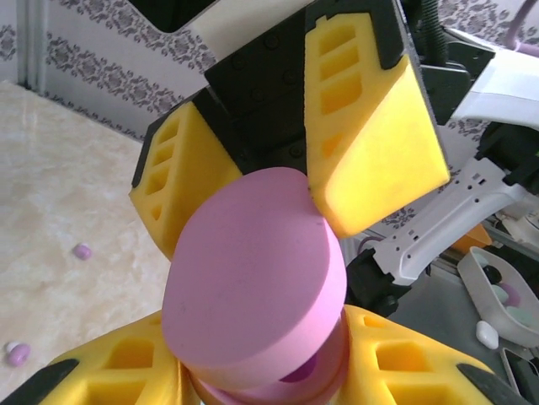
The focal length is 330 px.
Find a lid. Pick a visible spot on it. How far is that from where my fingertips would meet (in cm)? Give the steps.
Where the fingertips would meet: at (266, 326), depth ~ 9.4 cm
Lid: at (253, 279), depth ~ 6.7 cm
Forward = object depth - fingertip depth = 6.7 - 9.4 = -2.7 cm
Right of the fingertips ~ -0.3 cm
Down from the fingertips ~ -1.9 cm
Distance = sqrt(forward**2 + right**2 + down**2) = sqrt((-2.7)**2 + (-0.3)**2 + (-1.9)**2) = 3.3 cm
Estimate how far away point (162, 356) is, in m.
0.07
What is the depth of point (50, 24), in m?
0.68
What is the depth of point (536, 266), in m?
1.23
